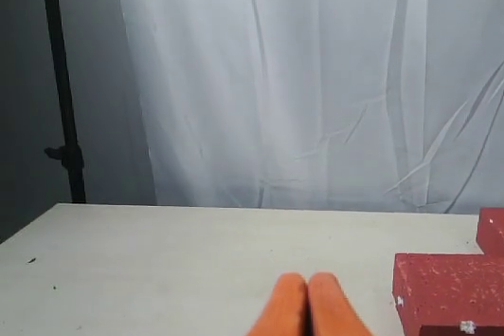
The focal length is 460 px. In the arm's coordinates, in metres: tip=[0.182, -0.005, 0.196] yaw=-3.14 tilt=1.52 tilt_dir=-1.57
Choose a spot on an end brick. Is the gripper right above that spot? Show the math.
End brick: pixel (493, 307)
Spot straight below the gripper: below the picture
Gap right in the picture ~ 0.174 m
Gap up in the picture ~ 0.234 m
Picture right, in the arm's axes = (cos(yaw), sin(yaw)) = (cos(-3.14), sin(-3.14)) = (-1.000, -0.002)
Picture up, in the arm's axes = (-sin(yaw), cos(yaw)) = (0.002, -1.000)
Move = gap right * picture right + gap up * picture up = 0.174 * (-1.000, -0.002) + 0.234 * (0.002, -1.000) = (-0.174, -0.234) m
Goal = tip + move = (0.182, -0.005) + (-0.174, -0.234) = (0.008, -0.239) m
Distance to move = sqrt((-0.174)**2 + (-0.234)**2) = 0.292 m
Lined up (within 0.02 m)? 0.292 >= 0.02, so no
